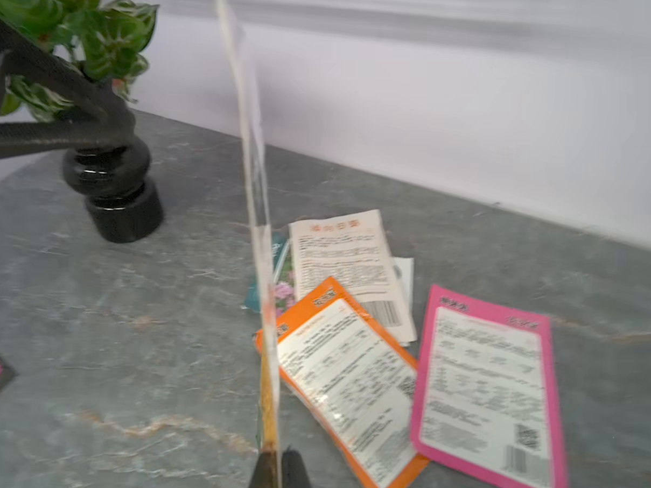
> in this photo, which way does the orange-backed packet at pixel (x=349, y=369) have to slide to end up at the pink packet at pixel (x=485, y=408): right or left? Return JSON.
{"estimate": "right"}
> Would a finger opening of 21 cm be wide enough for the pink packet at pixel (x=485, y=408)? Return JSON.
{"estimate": true}
